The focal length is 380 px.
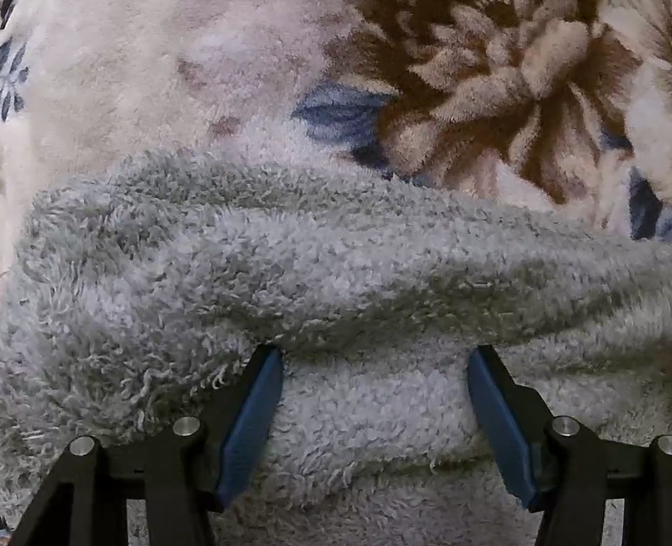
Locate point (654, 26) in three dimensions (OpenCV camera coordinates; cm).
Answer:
(16.5, -13.0, 11.0)

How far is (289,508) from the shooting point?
0.357 feet

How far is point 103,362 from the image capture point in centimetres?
9.8

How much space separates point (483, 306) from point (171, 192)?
106 millimetres

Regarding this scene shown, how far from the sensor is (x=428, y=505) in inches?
4.40

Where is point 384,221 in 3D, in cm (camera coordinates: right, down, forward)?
(1.5, -1.6, 11.3)

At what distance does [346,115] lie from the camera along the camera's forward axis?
125mm

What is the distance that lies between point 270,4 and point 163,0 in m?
0.054

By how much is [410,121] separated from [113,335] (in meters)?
0.122

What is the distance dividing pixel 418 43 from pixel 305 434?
142mm

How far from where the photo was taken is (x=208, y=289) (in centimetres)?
10.5

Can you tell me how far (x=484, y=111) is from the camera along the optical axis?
4.82 inches

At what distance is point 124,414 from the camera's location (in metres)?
0.099

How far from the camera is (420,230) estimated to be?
0.364ft

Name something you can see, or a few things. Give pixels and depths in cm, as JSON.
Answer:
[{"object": "grey fleece pants", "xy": [370, 289], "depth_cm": 10.4}, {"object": "floral blanket", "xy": [259, 37], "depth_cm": 12.2}]
